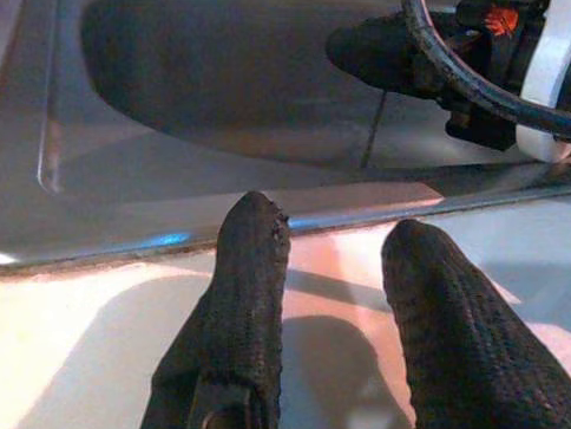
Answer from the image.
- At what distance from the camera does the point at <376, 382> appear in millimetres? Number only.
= 107
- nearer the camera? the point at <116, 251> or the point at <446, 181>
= point at <116, 251>
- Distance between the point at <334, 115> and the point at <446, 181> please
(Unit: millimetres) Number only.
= 405
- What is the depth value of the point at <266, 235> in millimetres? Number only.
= 87
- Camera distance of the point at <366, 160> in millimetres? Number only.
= 558
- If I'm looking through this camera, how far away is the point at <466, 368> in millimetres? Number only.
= 63
